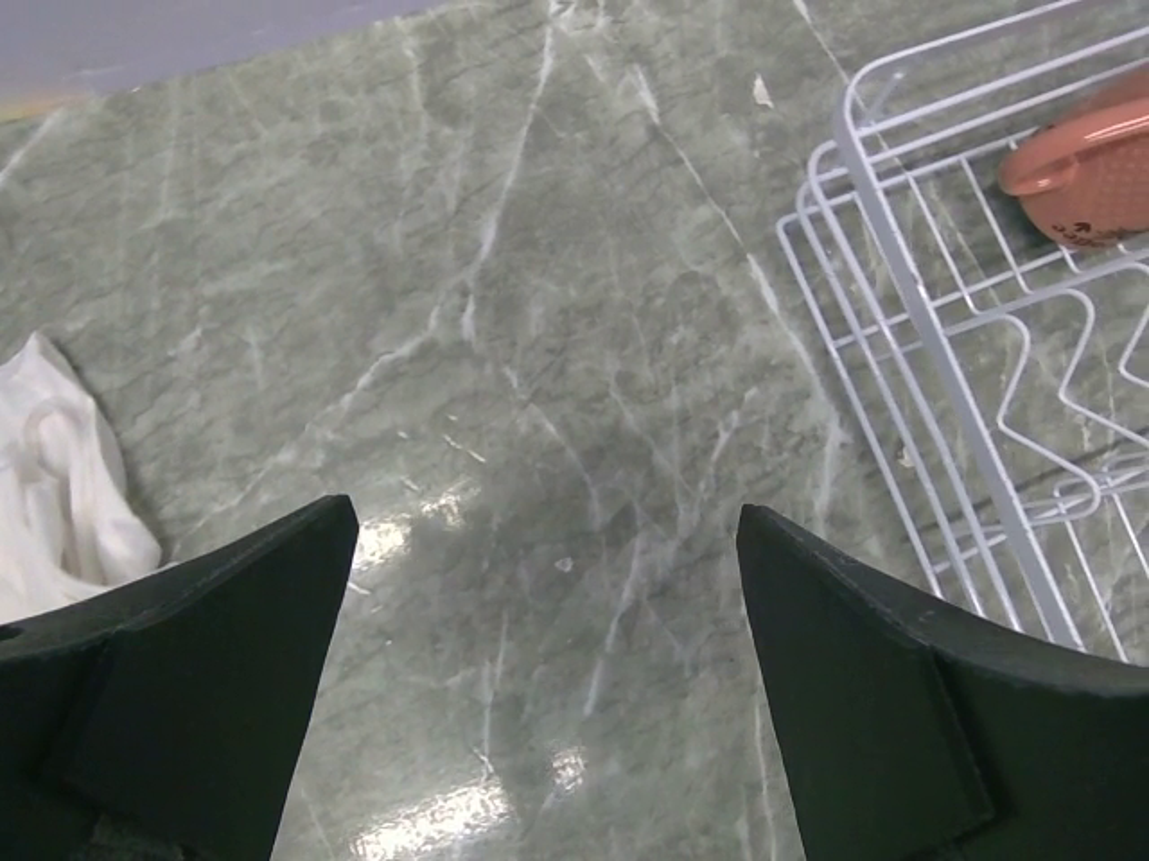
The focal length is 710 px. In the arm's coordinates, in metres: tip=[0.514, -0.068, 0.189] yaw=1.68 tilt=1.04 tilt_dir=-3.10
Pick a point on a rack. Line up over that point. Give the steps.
Rack: pixel (952, 359)
Spot straight below the gripper: (518, 532)
Offset right in the picture: about 0.135 m
Offset up in the picture: about 0.055 m
Picture right, in the arm's axes = (cos(yaw), sin(yaw)) = (cos(1.68), sin(1.68)) = (-0.109, 0.994)
Picture up, in the arm's axes = (-sin(yaw), cos(yaw)) = (-0.994, -0.109)
Move = offset right * picture right + offset up * picture up = 0.135 * (-0.109, 0.994) + 0.055 * (-0.994, -0.109) = (-0.069, 0.128) m
Target = tip + move = (0.514, -0.068) + (-0.069, 0.128) = (0.445, 0.060) m
Distance to move = sqrt((-0.069)^2 + 0.128^2) = 0.145 m
Lined up already (within 0.02 m)? 0.145 >= 0.02, so no
